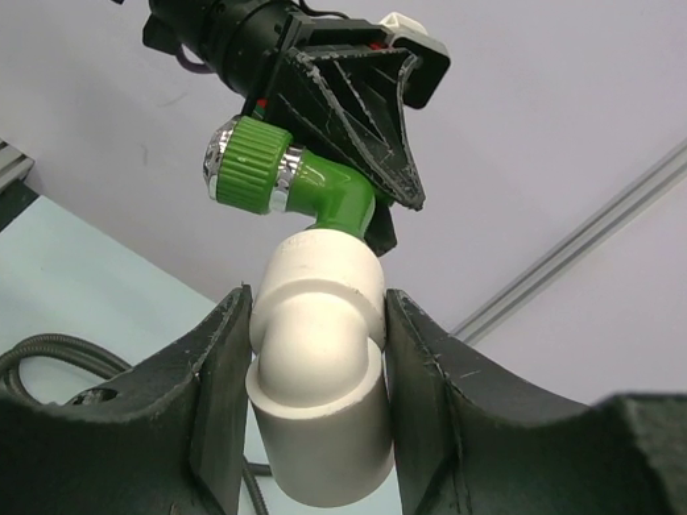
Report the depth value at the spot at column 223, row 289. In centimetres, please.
85.4
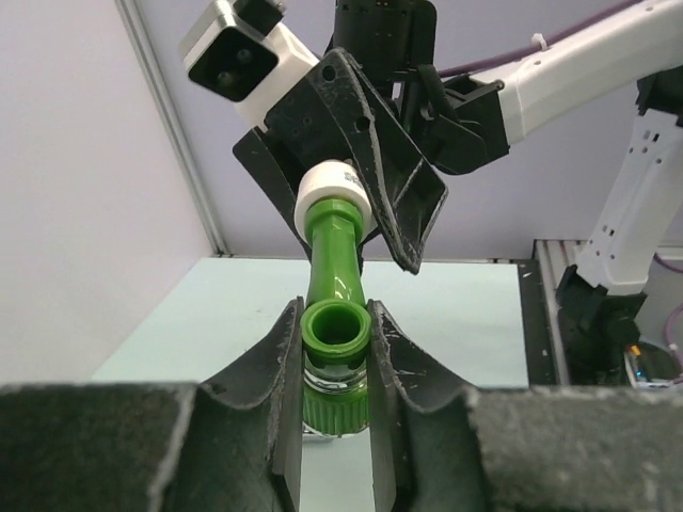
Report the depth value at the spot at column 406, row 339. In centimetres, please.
11.3
